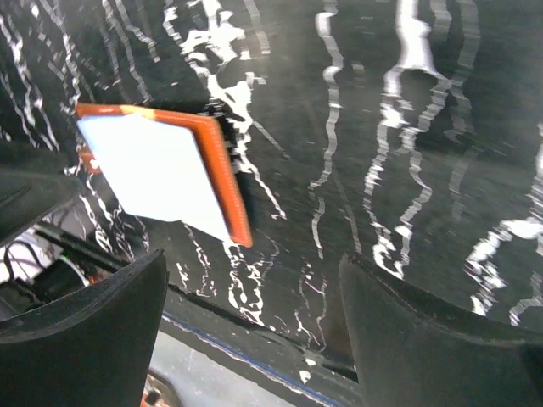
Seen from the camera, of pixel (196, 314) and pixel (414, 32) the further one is pixel (196, 314).
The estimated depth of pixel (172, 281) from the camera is 414 mm.
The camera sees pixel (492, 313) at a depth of 215 mm.
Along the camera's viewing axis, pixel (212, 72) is 212 mm out.
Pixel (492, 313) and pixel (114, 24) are 288 mm apart.
